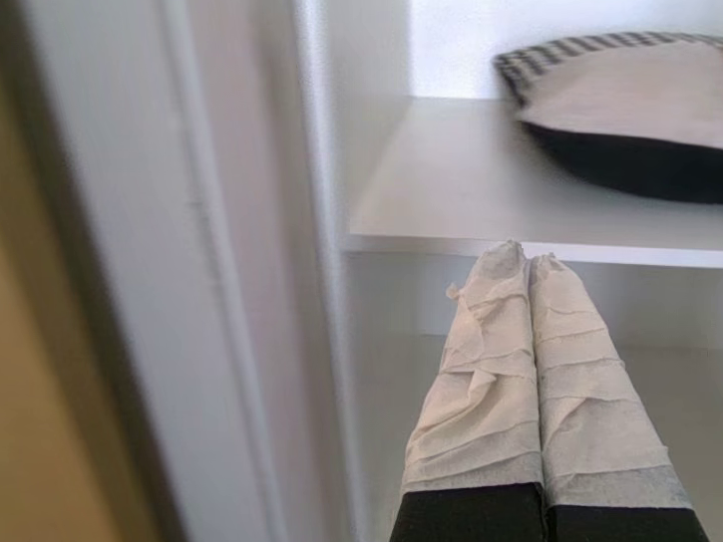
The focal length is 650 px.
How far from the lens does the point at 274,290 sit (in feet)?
1.59

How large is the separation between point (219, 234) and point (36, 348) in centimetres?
12.9

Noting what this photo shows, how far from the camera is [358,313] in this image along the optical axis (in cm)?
64.7

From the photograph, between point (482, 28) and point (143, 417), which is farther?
point (482, 28)

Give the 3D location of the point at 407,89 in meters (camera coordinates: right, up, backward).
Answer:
(0.065, 0.246, -0.890)

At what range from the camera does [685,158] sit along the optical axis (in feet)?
1.75

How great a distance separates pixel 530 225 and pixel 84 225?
0.35 meters

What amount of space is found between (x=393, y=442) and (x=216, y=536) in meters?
0.32

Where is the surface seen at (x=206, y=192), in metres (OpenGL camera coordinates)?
(-0.098, 0.051, -0.446)

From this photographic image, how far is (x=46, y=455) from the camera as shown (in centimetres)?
44.1

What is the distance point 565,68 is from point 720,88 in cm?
13.9

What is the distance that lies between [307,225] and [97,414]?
0.648 ft

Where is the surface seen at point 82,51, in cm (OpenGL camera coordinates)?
(-15.8, 12.6, -40.7)

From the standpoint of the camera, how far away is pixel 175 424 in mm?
548

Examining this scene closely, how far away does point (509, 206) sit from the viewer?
1.959 feet

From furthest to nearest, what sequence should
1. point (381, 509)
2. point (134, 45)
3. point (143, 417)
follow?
point (381, 509), point (143, 417), point (134, 45)

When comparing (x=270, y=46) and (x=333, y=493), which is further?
(x=333, y=493)

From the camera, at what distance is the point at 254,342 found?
50.7cm

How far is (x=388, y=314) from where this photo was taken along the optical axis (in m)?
0.80

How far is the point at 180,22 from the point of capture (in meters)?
0.40

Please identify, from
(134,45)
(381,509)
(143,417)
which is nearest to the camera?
(134,45)

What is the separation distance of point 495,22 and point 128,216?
0.60 metres

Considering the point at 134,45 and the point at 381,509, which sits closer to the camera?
the point at 134,45
